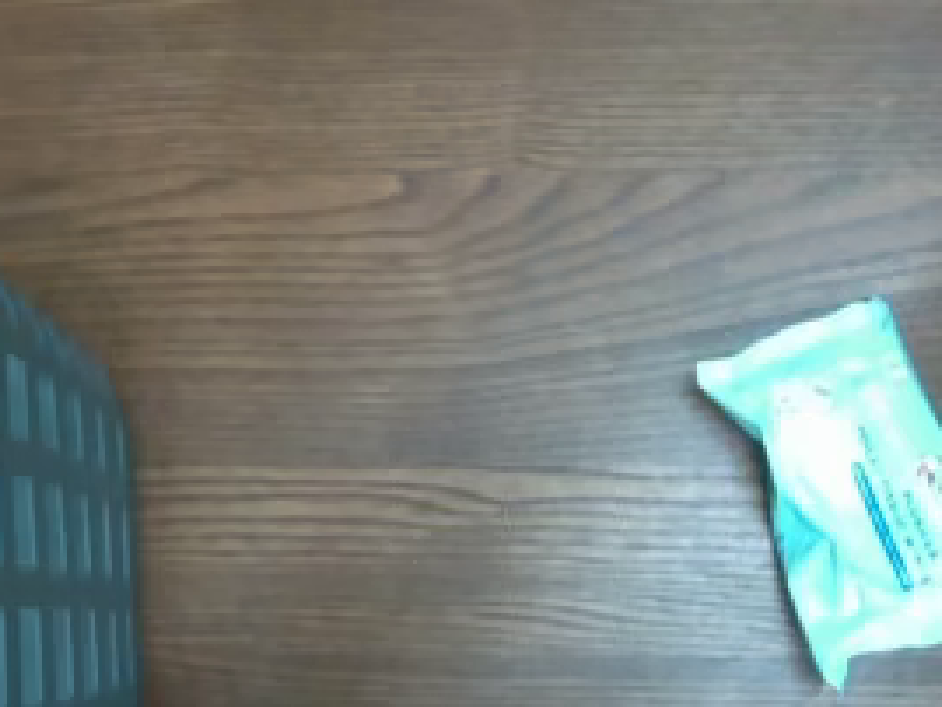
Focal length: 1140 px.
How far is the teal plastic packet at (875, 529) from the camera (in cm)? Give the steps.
Actual size ≈ 12.5 cm
Opposite edges: (792, 329), (924, 646)
Apparent size = √((924 - 792)² + (646 - 329)²) = 343 px
Distance = focal length · actual size / apparent size = 1140 · 12.5 / 343 = 41.5 cm
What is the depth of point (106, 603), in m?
0.377
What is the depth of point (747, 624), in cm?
42.9
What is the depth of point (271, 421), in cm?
45.7
